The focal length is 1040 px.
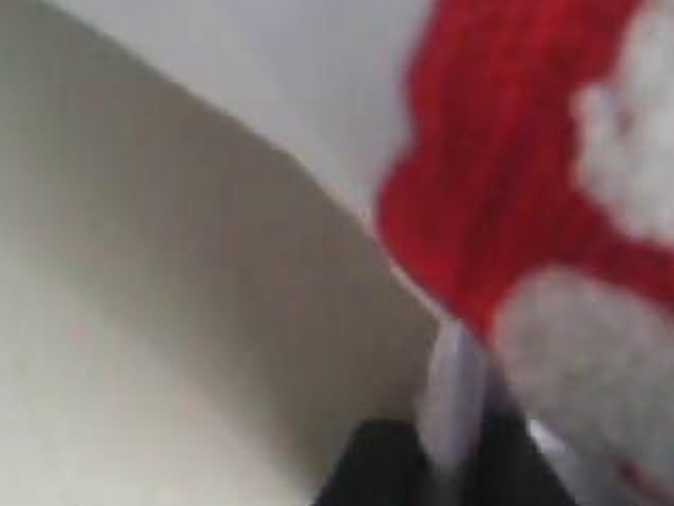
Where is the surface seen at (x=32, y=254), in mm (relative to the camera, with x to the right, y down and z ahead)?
(-36, 0, 130)

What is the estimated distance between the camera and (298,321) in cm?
13.3

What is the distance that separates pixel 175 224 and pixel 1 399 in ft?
0.10

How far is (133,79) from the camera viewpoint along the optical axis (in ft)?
0.41

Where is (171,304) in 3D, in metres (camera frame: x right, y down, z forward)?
(-0.020, 0.006, 0.132)

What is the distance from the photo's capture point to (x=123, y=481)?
137 millimetres

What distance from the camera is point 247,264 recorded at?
13.1 centimetres

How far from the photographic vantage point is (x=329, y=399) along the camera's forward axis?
136 millimetres

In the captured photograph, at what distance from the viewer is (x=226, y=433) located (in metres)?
0.14

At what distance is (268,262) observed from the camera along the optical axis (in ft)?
0.43

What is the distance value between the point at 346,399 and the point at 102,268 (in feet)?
0.11

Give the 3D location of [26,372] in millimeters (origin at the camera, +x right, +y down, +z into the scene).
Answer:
(-38, 14, 133)

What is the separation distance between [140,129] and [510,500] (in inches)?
2.45

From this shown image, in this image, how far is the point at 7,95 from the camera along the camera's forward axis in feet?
0.41

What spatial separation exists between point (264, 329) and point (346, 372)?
0.01 m

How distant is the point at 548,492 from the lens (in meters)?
0.10
